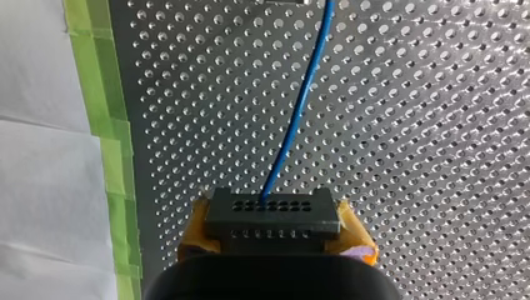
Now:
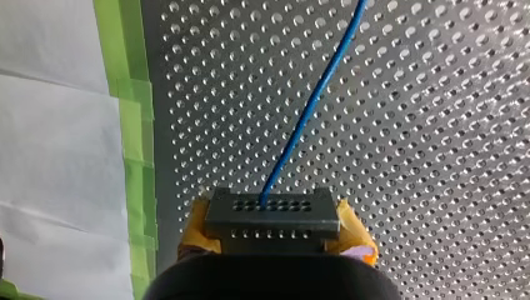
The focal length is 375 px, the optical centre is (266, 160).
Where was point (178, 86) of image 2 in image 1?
[154, 124]
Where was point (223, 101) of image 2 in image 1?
[196, 136]
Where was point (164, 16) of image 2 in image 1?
[138, 63]
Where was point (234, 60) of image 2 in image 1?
[203, 99]
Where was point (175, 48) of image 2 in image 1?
[149, 90]
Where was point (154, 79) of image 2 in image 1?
[131, 118]
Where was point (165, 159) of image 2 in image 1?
[145, 191]
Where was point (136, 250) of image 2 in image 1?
[122, 279]
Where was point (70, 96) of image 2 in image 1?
[54, 137]
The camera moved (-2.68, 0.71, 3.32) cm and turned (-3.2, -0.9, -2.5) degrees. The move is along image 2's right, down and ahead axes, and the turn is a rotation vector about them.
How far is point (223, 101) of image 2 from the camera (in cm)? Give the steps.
In image 1: (196, 136)
Lens distortion: small
Without the rotation = (196, 136) rotated by (3.2, 0.9, 2.5) degrees = (203, 112)
Disparity in x = 203 − 223 = -20 px
Pixels from centre = 203 − 266 = -63 px
Depth = (focal length × move right − pixels from centre × move ahead) ÷ disparity = (375 × (-2.68) − (-63) × 3.32) ÷ (-20) = (-1005 − (-209.16)) ÷ (-20) = -795.84 ÷ (-20) = 39.8 cm
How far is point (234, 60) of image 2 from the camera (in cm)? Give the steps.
In image 1: (203, 99)
Lens distortion: small
Without the rotation = (203, 99) rotated by (3.2, 0.9, 2.5) degrees = (212, 75)
Disparity in x = 212 − 234 = -22 px
Pixels from centre = 212 − 266 = -54 px
Depth = (focal length × move right − pixels from centre × move ahead) ÷ disparity = (375 × (-2.68) − (-54) × 3.32) ÷ (-22) = (-1005 − (-179.28)) ÷ (-22) = -825.72 ÷ (-22) = 37.5 cm
